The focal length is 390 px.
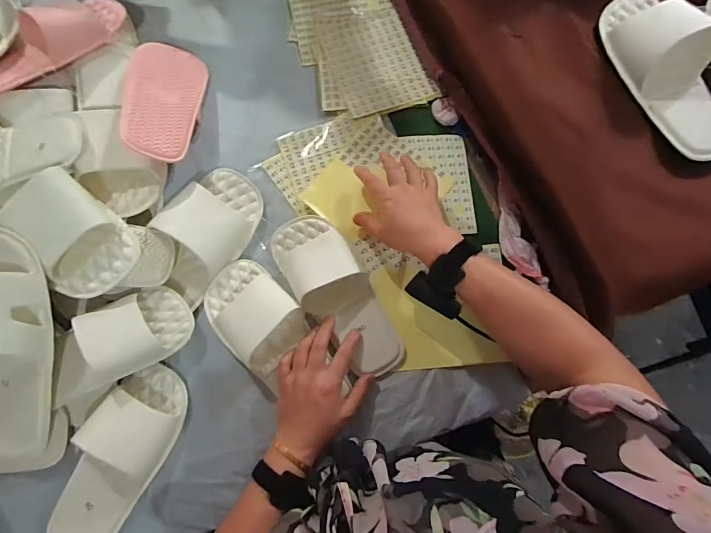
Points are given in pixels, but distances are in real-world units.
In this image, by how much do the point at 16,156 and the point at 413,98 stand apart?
1.758 feet

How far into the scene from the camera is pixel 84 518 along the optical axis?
0.44 m

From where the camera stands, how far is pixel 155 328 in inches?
18.67

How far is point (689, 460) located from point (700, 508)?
0.05 meters

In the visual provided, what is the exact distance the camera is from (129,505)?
442 millimetres

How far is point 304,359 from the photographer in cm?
45.9

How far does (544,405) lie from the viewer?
0.36 metres

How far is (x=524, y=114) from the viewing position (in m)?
0.50

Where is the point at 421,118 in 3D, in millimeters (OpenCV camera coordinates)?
(99, -223, 600)

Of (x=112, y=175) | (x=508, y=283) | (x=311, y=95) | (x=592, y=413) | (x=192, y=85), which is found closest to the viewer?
(x=592, y=413)

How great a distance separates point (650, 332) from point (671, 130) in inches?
36.69

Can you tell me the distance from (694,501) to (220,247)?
19.73 inches

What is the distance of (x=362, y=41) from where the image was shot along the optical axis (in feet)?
2.05

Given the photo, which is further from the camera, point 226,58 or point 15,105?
point 226,58

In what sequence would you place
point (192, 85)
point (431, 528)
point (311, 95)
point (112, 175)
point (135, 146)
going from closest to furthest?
point (431, 528), point (135, 146), point (112, 175), point (192, 85), point (311, 95)

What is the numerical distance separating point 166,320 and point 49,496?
0.823ft

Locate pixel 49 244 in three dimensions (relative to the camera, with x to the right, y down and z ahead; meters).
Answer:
(-0.354, -0.025, 0.436)

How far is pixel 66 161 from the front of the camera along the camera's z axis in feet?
1.52

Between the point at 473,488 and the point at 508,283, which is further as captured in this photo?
the point at 508,283

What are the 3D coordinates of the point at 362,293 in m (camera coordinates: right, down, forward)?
(0.008, 0.036, 0.508)

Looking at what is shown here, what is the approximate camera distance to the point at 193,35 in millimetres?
625

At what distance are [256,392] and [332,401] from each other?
0.11m

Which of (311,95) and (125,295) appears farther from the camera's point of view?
(311,95)
